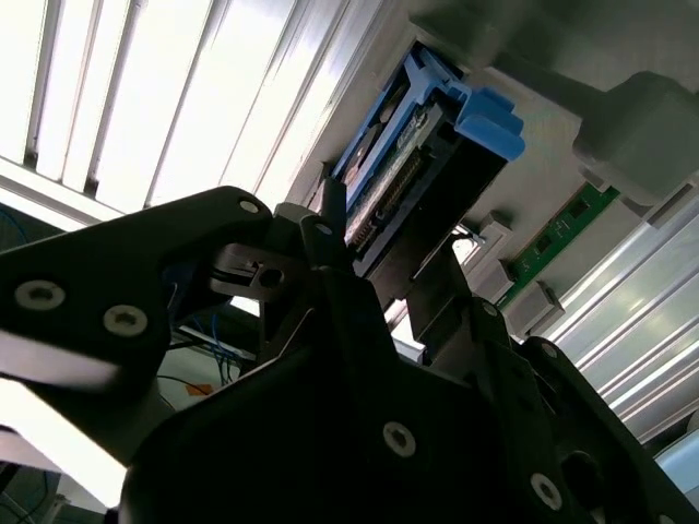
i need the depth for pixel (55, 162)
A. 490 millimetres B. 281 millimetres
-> B
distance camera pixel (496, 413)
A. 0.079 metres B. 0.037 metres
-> A
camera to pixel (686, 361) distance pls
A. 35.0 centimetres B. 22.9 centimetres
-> A
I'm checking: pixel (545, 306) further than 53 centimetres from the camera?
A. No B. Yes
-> A
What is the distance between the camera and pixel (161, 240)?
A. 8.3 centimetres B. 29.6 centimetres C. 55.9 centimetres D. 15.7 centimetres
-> A
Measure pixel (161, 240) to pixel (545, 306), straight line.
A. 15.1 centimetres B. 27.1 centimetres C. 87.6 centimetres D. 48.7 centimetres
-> B
